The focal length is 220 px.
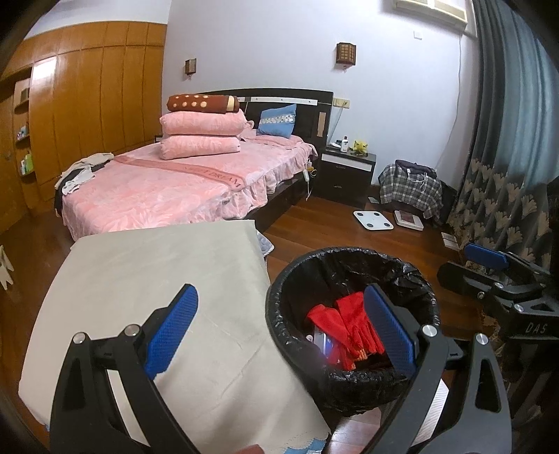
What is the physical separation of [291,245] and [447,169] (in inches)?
67.73

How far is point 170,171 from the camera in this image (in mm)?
1116

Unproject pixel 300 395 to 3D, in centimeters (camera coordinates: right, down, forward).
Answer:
(2.7, 23.0, 23.1)

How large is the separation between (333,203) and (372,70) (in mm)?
1418

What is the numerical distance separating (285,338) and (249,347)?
58 mm

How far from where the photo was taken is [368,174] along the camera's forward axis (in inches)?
66.72

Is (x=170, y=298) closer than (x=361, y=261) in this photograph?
Yes

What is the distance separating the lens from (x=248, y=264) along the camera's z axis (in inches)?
18.12

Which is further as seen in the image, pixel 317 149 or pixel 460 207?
pixel 317 149

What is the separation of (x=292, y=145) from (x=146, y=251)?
5.266ft

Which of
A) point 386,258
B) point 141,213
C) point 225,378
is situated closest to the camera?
point 225,378

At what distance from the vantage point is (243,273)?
1.420ft

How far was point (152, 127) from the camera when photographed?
2809mm

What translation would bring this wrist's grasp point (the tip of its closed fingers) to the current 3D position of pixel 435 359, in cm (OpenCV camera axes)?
(5.4, 1.1, -8.0)

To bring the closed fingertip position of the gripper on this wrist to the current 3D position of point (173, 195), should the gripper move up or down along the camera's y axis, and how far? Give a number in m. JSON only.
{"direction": "up", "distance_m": 0.182}

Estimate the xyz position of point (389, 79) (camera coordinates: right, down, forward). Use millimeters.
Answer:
(1027, -1433, 1481)

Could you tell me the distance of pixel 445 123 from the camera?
4.607ft

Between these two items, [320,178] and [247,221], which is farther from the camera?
[320,178]

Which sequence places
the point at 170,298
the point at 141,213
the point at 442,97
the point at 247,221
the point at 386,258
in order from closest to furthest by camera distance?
the point at 170,298
the point at 386,258
the point at 247,221
the point at 141,213
the point at 442,97

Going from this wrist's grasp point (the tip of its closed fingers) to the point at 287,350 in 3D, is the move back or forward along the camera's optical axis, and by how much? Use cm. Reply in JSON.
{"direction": "forward", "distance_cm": 14.6}

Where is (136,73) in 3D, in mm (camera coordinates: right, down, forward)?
(-2216, -2388, 2034)

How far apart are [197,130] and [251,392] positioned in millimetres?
1498

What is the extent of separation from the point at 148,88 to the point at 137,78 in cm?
29.6

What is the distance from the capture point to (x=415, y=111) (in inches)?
59.61

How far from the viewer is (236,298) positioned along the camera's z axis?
37.6 cm

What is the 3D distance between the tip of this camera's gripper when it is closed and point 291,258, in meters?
1.132

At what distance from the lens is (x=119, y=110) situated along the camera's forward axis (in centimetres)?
212.3
